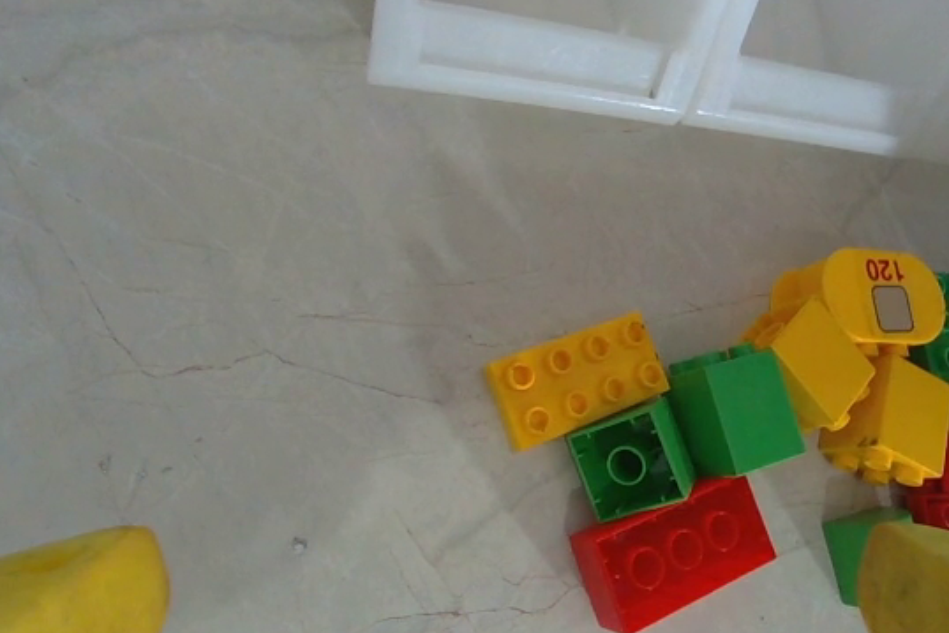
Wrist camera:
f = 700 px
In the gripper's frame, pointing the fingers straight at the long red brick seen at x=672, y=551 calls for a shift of 54 mm right and 100 mm down.
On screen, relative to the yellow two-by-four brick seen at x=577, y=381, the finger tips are lower.
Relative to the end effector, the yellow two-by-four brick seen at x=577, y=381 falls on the right.
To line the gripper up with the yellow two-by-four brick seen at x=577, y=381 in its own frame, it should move 25 mm right and 59 mm down.
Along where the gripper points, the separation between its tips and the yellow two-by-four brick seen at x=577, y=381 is 138 mm.
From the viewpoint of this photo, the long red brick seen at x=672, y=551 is 226 mm away.
